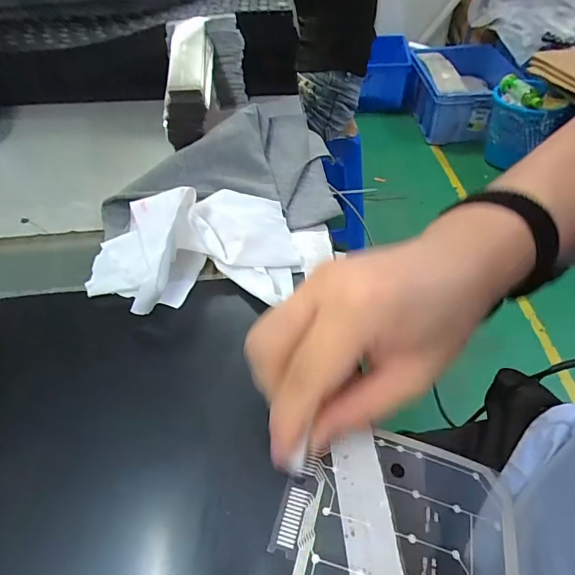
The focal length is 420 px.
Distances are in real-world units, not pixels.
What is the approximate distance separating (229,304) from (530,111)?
2110 mm

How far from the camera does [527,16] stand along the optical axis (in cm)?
215.2

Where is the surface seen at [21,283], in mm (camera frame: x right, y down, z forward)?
(-184, -3, 293)

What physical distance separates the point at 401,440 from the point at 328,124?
1.072 metres

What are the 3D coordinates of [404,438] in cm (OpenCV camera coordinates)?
(5.9, 7.6, 21.4)

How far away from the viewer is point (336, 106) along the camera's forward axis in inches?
44.13

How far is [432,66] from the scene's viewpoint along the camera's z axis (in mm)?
2382

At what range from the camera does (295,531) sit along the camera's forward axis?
0.186 m

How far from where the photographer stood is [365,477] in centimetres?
19.9

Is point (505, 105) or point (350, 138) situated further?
point (505, 105)

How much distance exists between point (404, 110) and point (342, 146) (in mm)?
1460

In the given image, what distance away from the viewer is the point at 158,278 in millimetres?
258

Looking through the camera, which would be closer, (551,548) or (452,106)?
(551,548)

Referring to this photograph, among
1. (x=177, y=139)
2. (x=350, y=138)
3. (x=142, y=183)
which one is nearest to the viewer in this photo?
(x=142, y=183)

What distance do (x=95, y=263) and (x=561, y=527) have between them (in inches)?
14.32

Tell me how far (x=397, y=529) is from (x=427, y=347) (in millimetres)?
80

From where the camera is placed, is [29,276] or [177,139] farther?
[177,139]

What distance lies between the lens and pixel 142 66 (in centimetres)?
44.8

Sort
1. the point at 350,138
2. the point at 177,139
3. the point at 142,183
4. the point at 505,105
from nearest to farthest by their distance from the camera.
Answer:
the point at 142,183 → the point at 177,139 → the point at 350,138 → the point at 505,105

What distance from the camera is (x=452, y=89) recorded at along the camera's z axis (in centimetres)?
243.9

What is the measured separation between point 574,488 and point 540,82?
212.5 cm

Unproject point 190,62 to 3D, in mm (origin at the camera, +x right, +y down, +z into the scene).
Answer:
(-84, -195, 368)

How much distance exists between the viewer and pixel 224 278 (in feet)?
0.958
